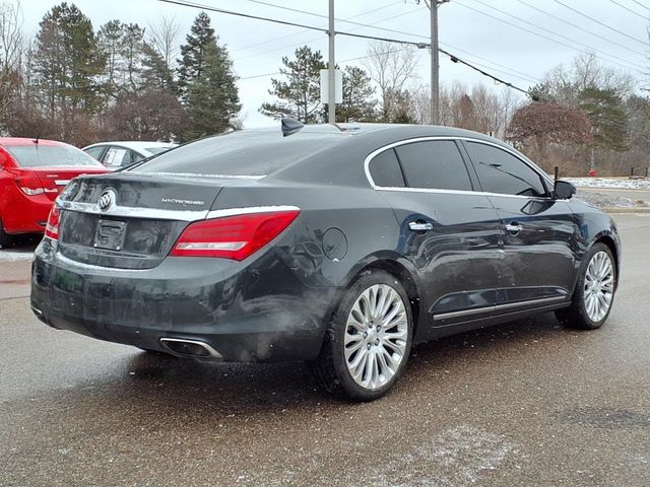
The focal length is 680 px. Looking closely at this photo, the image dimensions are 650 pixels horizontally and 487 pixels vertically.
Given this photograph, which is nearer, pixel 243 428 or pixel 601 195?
pixel 243 428

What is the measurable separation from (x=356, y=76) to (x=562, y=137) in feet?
61.2

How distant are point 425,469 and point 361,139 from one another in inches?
74.7

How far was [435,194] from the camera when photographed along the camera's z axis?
409cm

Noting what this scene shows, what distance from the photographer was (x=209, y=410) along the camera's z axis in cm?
352

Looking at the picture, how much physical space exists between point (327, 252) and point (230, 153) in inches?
38.6

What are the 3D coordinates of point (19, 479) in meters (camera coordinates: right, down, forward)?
(-1.22, 0.95, 2.73)

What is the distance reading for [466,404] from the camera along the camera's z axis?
12.0 ft

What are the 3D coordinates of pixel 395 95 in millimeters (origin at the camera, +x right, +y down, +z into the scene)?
(6032, -12628, 58375)

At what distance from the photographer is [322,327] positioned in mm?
3369

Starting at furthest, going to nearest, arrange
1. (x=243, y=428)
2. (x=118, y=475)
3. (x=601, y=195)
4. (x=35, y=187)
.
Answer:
(x=601, y=195)
(x=35, y=187)
(x=243, y=428)
(x=118, y=475)

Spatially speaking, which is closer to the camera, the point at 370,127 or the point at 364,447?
the point at 364,447

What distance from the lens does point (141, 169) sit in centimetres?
397

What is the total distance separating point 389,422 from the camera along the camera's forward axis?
11.1 feet

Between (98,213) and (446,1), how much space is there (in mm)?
20721

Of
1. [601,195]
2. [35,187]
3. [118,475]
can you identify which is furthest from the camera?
[601,195]

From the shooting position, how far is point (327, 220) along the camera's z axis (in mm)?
3416

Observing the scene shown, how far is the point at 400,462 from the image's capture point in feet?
9.57

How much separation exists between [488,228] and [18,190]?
22.3ft

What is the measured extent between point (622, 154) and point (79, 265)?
7112cm

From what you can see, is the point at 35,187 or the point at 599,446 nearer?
the point at 599,446

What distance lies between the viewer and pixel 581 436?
321cm

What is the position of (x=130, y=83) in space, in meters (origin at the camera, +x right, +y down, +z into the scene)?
(-14.68, -12.07, 51.56)
